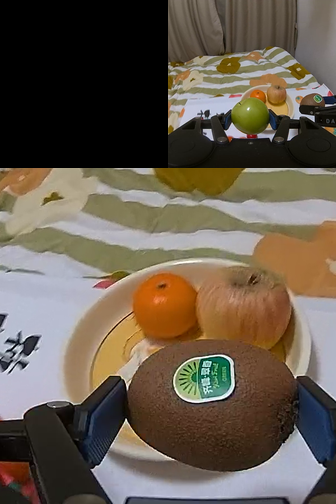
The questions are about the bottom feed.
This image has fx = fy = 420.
<question>Can you estimate how wide the fuzzy brown kiwi near [214, 406] actually is? In cm, please. Digits only.</question>
<answer>5</answer>
